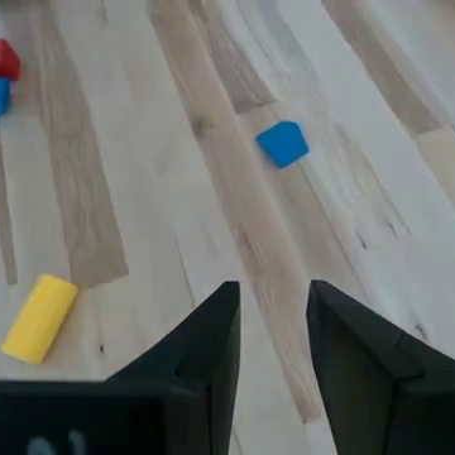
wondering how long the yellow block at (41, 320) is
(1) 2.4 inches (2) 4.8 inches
1
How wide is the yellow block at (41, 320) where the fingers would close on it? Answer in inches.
1.2 inches
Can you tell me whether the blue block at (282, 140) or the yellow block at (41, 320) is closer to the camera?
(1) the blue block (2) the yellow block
2
